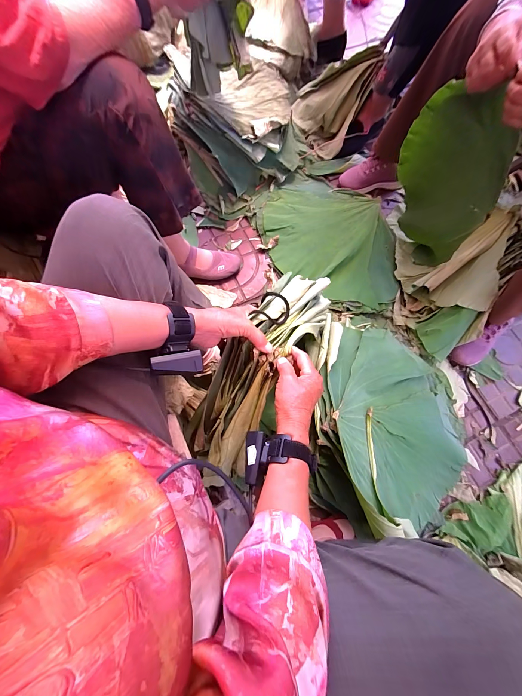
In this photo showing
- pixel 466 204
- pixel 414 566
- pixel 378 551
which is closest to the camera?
pixel 414 566

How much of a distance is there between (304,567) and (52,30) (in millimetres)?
712

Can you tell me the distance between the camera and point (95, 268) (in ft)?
1.109

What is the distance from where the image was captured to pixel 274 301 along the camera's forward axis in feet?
1.594

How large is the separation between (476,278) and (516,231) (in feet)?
0.468

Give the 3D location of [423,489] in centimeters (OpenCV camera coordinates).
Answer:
(35.3, 30.9, 57.9)

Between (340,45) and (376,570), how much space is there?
1653 millimetres

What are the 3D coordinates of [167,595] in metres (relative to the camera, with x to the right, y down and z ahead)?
(-0.060, 0.160, 0.171)

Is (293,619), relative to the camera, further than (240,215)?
No

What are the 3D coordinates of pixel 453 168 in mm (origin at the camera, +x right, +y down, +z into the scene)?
(435, -403, 615)

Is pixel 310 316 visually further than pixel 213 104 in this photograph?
No

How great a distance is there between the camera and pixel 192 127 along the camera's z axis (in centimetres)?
80.9

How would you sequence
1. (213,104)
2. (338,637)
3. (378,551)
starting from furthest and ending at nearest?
(213,104)
(378,551)
(338,637)

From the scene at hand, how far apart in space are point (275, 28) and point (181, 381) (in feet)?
3.975

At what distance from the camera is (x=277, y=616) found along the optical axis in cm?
21.2

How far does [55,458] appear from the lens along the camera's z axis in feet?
0.628

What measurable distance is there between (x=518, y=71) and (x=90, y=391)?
77.1 cm

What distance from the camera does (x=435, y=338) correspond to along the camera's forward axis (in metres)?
0.697

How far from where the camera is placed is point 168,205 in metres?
0.590

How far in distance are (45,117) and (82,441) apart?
556 millimetres

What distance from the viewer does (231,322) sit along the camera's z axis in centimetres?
39.3

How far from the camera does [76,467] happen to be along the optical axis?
0.649ft

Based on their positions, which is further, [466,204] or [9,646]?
[466,204]
